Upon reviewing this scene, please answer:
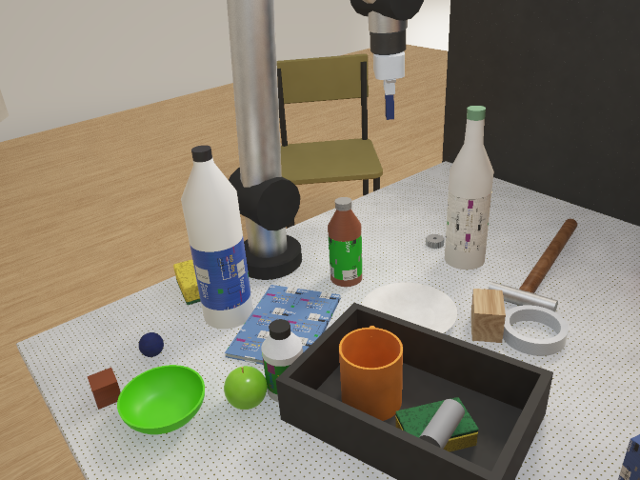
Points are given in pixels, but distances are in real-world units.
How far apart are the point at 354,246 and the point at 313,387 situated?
0.294 m

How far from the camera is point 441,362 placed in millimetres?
846

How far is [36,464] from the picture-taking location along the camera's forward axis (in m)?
1.769

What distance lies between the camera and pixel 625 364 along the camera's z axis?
34.24 inches

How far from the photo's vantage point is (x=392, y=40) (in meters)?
1.127

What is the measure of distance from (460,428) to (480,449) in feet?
0.135

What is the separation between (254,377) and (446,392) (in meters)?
0.273

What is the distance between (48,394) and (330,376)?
0.433 metres

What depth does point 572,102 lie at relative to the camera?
1.228 metres

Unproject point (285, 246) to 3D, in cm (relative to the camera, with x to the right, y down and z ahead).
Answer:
(-6.8, 1.2, 113.3)

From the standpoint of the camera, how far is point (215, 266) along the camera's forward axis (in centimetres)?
92.7

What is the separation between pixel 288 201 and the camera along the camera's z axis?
3.504ft

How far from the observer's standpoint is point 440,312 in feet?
3.230

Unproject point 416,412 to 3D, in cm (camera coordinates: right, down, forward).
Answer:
(12.6, 22.6, 76.3)

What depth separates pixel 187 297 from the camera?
104.8 cm

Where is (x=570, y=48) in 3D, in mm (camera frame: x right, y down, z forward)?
(507, -388, 1190)

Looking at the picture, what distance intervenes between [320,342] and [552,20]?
843mm

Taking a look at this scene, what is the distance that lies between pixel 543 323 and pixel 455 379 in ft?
0.699
